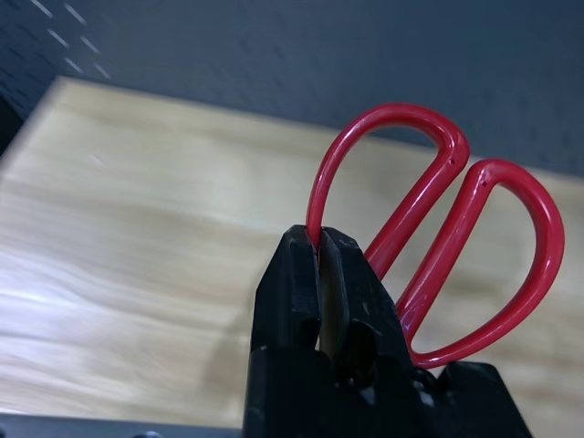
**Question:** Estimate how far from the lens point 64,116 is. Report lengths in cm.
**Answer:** It's roughly 32.6 centimetres from the lens.

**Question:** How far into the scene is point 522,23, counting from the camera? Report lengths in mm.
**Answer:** About 204 millimetres from the camera.

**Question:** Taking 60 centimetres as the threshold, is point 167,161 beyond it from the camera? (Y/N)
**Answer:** N

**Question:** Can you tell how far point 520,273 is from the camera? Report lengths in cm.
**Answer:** Somewhere near 24.7 centimetres.

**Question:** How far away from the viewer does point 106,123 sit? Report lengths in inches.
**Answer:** 12.6 inches from the camera.

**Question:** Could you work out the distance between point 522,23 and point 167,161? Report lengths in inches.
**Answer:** About 10.2 inches, straight-line.

